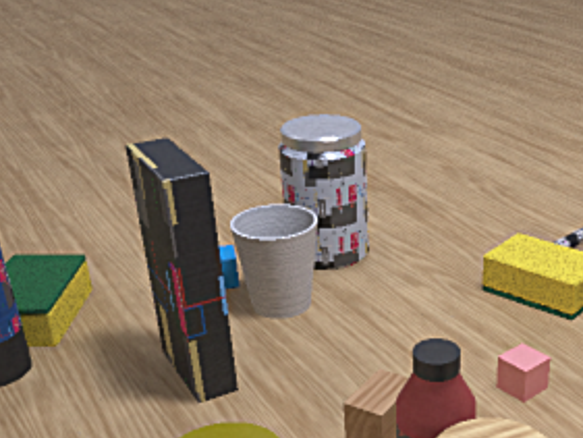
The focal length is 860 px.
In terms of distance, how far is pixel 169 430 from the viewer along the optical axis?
26.52 inches

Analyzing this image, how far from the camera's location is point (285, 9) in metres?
2.23

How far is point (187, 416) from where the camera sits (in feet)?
2.26

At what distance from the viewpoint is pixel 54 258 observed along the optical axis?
34.69 inches

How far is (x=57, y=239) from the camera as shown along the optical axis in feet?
3.36

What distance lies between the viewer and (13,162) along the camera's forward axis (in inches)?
50.07

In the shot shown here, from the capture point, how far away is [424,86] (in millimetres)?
1543

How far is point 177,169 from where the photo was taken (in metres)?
0.65

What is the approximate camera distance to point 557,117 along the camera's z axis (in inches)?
52.98
